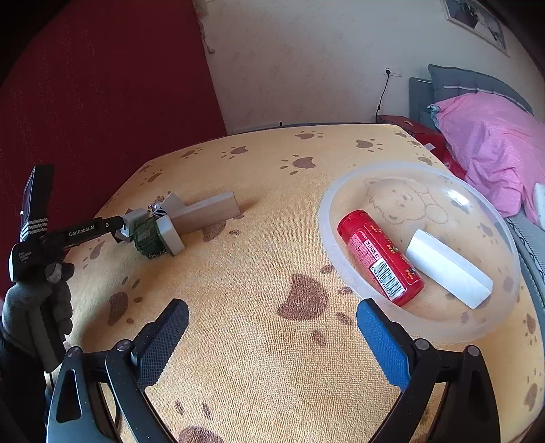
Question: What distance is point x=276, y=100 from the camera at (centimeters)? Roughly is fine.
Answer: 135 cm.

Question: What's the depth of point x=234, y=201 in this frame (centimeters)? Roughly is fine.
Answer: 24 cm.

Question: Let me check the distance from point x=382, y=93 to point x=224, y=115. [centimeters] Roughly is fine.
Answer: 127 cm.

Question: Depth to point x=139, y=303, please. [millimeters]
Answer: 187 mm.

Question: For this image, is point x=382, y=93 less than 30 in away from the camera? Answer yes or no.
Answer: No.

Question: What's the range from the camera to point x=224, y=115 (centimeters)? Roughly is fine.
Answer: 145 cm.

